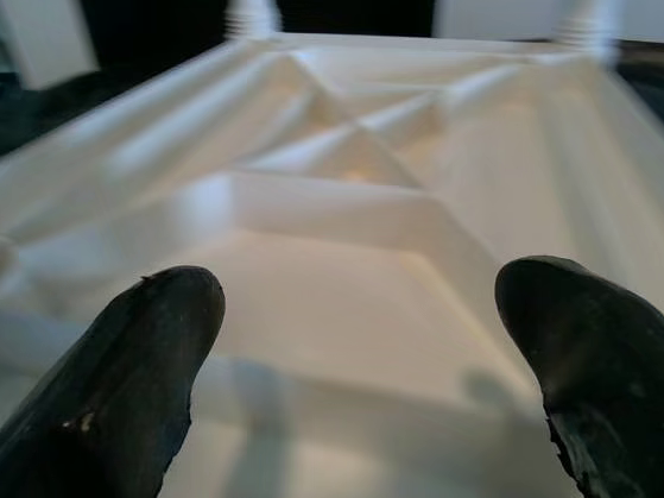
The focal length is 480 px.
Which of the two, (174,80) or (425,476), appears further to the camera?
(174,80)

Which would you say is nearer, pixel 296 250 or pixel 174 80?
pixel 296 250

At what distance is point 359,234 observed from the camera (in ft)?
0.702

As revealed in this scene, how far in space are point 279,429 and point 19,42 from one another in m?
0.950

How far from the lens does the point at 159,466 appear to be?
7.3 cm

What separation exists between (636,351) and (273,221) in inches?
6.77

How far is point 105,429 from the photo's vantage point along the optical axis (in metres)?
0.061

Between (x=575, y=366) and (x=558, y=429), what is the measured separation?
0.042 feet

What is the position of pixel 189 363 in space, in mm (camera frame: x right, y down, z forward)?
(-25, 20, 84)

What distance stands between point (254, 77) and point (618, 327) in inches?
14.15

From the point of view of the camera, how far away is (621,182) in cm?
21.4

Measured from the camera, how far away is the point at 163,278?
0.087 meters

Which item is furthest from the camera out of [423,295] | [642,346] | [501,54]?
[501,54]

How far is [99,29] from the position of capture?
0.831m

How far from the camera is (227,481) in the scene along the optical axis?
0.131m

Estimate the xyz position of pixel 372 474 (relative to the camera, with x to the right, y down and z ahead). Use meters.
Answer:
(0.011, 0.062, 0.133)

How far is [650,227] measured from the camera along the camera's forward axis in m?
0.183
